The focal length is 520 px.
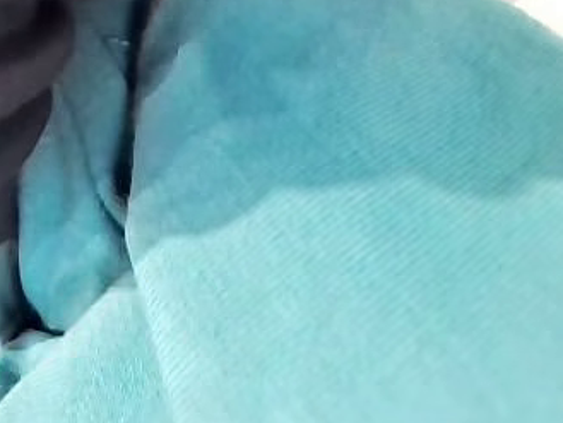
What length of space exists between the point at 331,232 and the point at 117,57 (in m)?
0.039

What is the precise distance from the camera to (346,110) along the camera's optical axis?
0.071 m

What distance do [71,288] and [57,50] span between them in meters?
0.035

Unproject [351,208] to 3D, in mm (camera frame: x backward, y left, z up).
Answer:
(-72, -9, 1)

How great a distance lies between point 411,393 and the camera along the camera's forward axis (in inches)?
2.91

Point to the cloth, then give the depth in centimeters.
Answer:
(397, 242), 7.3 centimeters

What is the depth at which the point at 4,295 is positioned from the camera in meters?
0.075

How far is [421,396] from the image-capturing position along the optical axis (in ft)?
0.242

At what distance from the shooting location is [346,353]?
0.074 metres

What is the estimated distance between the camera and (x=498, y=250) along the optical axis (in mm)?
76

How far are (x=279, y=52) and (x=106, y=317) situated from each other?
0.045 metres

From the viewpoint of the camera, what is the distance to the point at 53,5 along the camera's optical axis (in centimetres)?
5.7

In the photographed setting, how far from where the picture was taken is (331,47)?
0.232ft

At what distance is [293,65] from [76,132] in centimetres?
3.2

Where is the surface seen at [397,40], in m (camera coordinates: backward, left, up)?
(-0.071, -0.016, 0.023)
